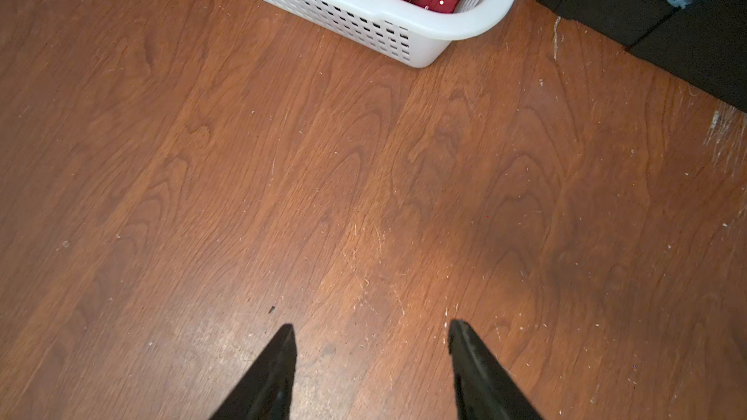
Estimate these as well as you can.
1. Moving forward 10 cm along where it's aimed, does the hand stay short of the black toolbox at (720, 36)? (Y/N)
Y
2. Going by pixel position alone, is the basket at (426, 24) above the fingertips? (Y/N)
Y.
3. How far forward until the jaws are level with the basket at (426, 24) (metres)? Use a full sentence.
Along where the gripper points, the separation between its tips and the basket at (426, 24) is 0.114 m.
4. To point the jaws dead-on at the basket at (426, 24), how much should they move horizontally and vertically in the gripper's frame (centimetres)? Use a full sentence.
Aligning the claw with the basket at (426, 24) in gripper coordinates takes 2.2 cm to the right and 8.6 cm up.
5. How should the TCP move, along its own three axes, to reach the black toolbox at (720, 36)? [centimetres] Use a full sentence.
Using the gripper's own axes, the move from the fingertips to the black toolbox at (720, 36) is 23.1 cm to the right, 7.9 cm up and 16.1 cm forward.
